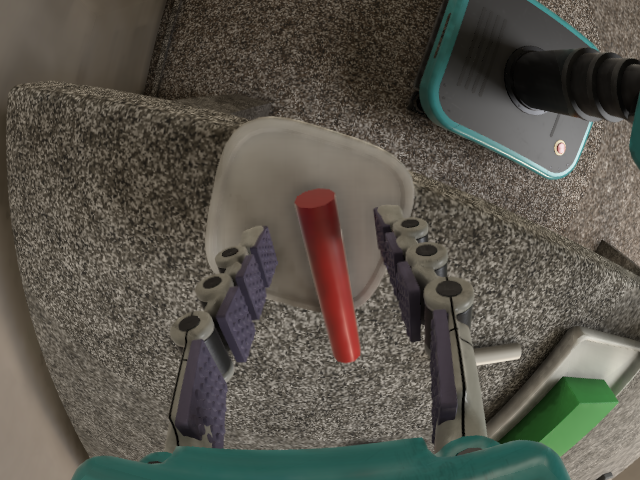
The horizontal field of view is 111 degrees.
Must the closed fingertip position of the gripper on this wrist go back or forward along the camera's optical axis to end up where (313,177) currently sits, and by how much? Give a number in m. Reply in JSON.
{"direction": "forward", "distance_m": 0.030}

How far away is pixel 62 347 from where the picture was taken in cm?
36.3

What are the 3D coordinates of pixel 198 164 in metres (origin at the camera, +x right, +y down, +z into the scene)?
(-0.098, -0.061, 0.250)

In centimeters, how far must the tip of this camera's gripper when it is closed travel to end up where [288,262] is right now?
5.8

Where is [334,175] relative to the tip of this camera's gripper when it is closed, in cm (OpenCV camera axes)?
(0.7, -4.1, 2.9)

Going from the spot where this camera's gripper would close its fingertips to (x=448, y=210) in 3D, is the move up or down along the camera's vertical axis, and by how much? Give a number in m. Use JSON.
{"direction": "up", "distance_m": 0.031}

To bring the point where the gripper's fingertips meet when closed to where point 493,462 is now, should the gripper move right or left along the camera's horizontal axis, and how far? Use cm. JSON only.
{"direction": "right", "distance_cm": 2.1}

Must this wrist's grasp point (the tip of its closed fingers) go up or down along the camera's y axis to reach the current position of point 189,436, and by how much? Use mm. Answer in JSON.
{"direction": "down", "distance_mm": 41}

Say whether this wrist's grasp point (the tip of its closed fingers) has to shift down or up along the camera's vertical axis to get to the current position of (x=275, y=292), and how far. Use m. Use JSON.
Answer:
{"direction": "down", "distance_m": 0.028}

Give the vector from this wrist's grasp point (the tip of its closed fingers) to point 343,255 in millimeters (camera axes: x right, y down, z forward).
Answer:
(11, 2, 19)

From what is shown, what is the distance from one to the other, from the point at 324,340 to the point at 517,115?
0.808m

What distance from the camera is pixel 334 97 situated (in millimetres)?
971

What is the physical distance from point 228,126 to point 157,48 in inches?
38.39

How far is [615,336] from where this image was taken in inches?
12.69

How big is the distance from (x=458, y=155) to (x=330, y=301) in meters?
1.027

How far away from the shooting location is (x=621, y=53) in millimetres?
788

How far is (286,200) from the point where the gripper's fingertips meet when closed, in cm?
5.0

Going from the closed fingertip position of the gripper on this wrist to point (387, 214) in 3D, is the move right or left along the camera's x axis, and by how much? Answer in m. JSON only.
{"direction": "right", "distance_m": 0.029}

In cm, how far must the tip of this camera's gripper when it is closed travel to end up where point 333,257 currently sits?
1.6

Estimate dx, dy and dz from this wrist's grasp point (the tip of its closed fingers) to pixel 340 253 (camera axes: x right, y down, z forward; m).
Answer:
(0.009, 0.001, 0.017)
